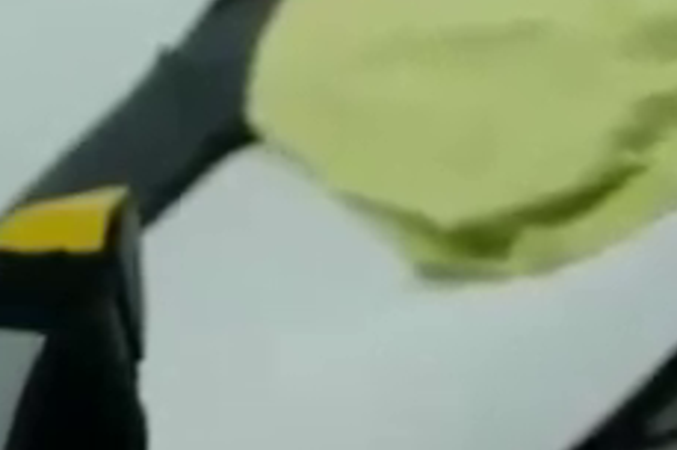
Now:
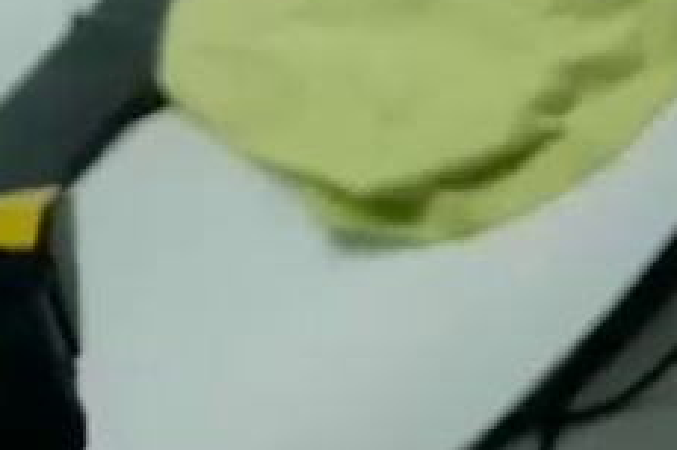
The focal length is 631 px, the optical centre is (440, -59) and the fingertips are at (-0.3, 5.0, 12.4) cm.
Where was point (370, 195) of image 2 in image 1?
[456, 230]
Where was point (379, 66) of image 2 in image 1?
[464, 103]
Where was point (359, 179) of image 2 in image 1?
[445, 214]
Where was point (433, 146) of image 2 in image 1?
[517, 181]
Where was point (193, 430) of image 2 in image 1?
out of view
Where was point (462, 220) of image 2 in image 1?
[548, 254]
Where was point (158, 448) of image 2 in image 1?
out of view
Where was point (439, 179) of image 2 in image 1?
[524, 213]
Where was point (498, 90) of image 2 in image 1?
[580, 126]
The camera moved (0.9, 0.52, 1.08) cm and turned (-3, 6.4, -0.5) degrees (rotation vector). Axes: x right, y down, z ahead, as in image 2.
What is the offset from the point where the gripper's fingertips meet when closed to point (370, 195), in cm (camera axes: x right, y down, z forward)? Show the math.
Same point in image 1: (456, 230)
Lens distortion: too large to triangulate
Depth by eye ≈ 29.2 cm
Right of the camera ≈ -3.5 cm
Down from the camera ≈ 12.5 cm
Offset = (right, down, depth) − fingertips = (-3.5, 12.5, 29.2) − (-0.3, 5.0, 12.4) = (-3.2, 7.5, 16.8) cm
Between the fingers? no
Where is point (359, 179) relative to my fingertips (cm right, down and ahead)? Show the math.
Same point in image 1: (445, 214)
Lens distortion: too large to triangulate
Depth by eye ≈ 30.0 cm
Right of the camera ≈ -4.1 cm
Down from the camera ≈ 11.9 cm
Offset = (right, down, depth) − fingertips = (-4.1, 11.9, 30.0) − (-0.3, 5.0, 12.4) = (-3.8, 6.9, 17.6) cm
Between the fingers? no
